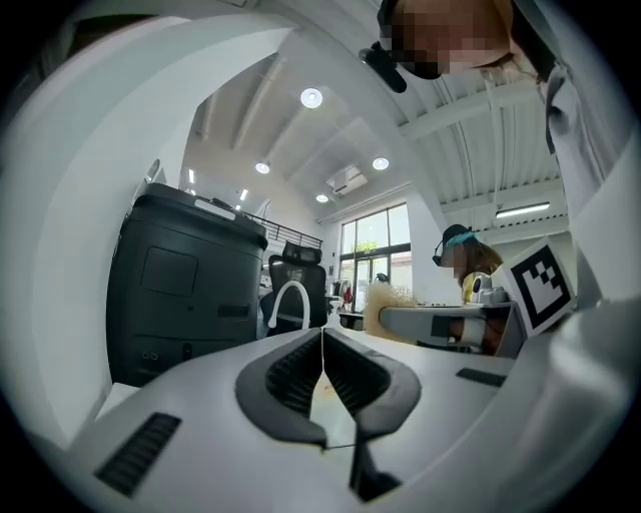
(1) Distance from camera to the spot at <304, 150>: does it exceed 2.2 meters? True or false?
Solution: true
(2) Measured from the camera, is the spot at <274, 120> farther than the spot at <404, 233>? True or false?
Solution: false
(3) Please tell me the depth of the spot at <362, 142> as seen from the camera. Give it in m.
Solution: 3.72 meters
(4) Distance of the spot at <354, 202> from the lens, in m?
Solution: 5.71 meters
